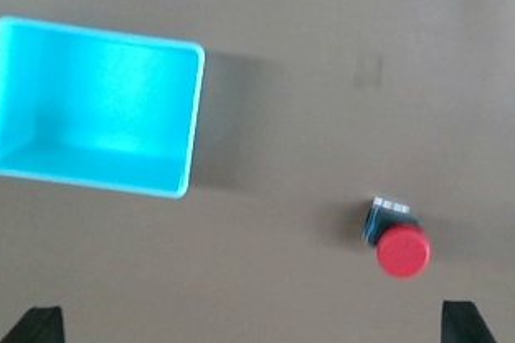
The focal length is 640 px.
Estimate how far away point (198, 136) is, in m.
0.52
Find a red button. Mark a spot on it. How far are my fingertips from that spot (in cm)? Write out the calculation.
Where the fingertips would meet: pixel (257, 319), depth ≈ 16.4 cm
Red button: pixel (403, 248), depth ≈ 45.8 cm
Ahead = object depth - fingertip depth = 45.8 - 16.4 = 29.4 cm
Right of the fingertips ≈ 8.6 cm
Down from the fingertips ≈ 6.0 cm
Straight-line distance = sqrt(ahead^2 + right^2 + down^2) = sqrt(29.4^2 + 8.6^2 + 6.0^2) = 31.2 cm
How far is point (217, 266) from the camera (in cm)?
53.0
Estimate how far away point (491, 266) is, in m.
0.54
